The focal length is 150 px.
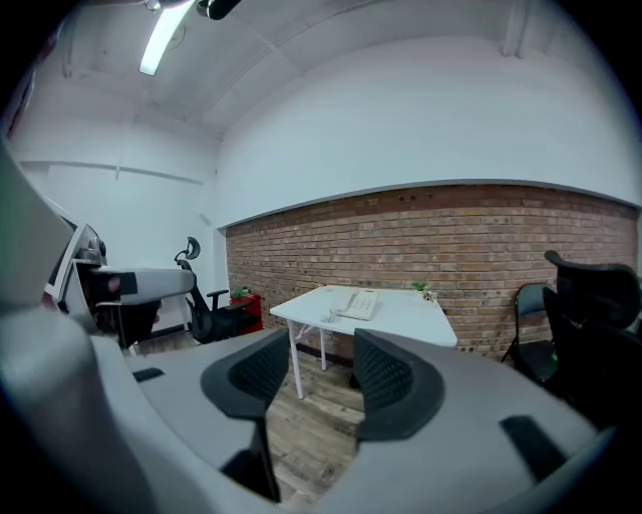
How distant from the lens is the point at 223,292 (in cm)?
142.5

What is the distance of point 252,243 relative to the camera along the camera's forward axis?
170.9 cm

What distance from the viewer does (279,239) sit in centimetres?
147.3

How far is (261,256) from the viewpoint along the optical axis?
1.63 m

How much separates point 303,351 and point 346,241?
116.8 cm

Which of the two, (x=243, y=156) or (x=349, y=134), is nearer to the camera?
(x=349, y=134)

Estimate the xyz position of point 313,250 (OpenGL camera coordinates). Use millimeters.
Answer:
(-63, 37, -1275)

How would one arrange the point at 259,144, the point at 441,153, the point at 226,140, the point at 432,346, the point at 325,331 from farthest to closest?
1. the point at 226,140
2. the point at 259,144
3. the point at 325,331
4. the point at 441,153
5. the point at 432,346

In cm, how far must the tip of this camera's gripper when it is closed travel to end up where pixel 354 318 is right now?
54.8

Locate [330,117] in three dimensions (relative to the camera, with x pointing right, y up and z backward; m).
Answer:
(0.078, 1.112, -0.986)

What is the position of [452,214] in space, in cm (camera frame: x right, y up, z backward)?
(82.5, 25.3, -75.7)

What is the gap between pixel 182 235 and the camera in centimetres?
161.4

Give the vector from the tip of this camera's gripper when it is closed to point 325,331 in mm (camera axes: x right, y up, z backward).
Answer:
(47, -620, -1137)

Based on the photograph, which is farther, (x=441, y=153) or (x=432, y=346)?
(x=441, y=153)

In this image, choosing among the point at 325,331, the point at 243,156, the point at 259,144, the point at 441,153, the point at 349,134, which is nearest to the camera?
the point at 441,153

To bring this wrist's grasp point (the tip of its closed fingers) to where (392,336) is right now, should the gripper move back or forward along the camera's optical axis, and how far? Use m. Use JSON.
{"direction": "back", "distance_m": 0.021}

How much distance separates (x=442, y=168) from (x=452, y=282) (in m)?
0.69

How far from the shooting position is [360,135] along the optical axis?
88.5 cm

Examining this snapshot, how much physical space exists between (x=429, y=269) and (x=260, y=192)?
5.205 ft

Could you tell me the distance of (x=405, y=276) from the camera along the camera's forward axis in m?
0.92

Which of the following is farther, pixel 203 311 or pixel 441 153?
pixel 203 311

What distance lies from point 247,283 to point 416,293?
180.4 centimetres

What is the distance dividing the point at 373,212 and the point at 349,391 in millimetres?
1303

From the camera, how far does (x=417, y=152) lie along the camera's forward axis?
72.1cm

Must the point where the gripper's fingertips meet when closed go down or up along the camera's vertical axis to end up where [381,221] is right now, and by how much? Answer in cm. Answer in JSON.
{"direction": "up", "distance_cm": 28.3}

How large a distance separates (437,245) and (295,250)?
1.12 metres

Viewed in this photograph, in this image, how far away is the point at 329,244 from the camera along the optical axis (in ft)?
3.93
